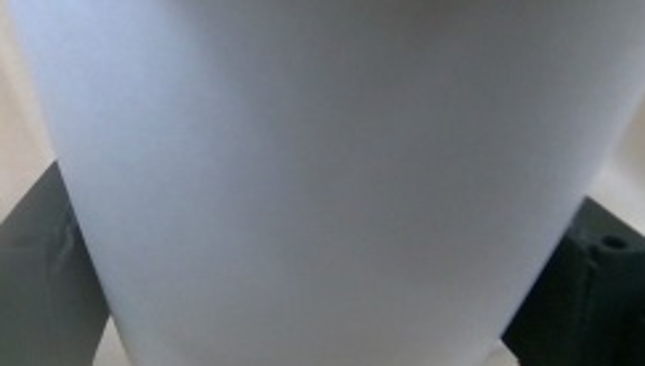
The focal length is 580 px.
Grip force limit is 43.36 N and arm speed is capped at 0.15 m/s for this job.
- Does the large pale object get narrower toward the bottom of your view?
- Yes, it does.
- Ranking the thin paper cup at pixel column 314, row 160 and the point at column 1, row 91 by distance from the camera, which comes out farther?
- The point at column 1, row 91
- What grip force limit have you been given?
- 43.36 N
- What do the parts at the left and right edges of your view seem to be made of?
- They look like they are made of dark plastic or rubber.
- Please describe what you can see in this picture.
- A smooth, pale grey-white tapered object, likely a cup, fills most of the view between two dark gripper fingers, with a light surface behind it.
